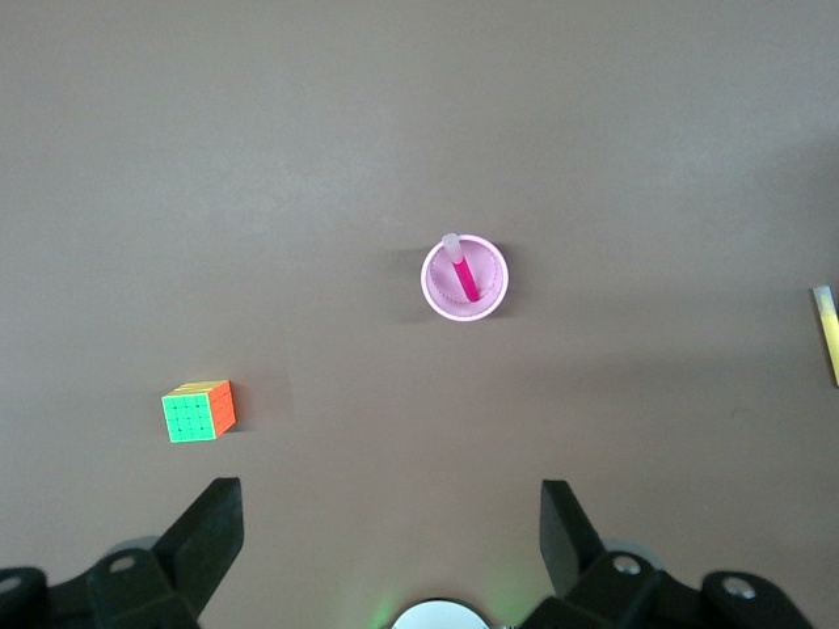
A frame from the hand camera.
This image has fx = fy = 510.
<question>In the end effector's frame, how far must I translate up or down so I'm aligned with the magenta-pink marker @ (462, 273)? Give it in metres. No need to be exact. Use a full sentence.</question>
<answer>The up/down offset of the magenta-pink marker @ (462, 273) from the tool axis, in the gripper frame, is 0.08 metres up.</answer>
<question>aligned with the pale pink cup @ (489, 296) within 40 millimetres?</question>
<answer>No.</answer>
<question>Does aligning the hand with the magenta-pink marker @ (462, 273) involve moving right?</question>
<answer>Yes.</answer>
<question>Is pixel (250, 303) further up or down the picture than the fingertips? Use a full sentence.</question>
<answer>Pixel (250, 303) is further up in the picture.</answer>
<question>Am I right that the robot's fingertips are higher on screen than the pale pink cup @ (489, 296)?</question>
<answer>No.</answer>
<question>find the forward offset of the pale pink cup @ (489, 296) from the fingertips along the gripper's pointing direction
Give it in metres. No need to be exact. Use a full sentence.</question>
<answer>The approach-axis offset between the TCP and the pale pink cup @ (489, 296) is 0.42 metres.</answer>
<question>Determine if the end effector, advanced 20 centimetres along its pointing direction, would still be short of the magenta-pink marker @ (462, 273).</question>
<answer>Yes.</answer>
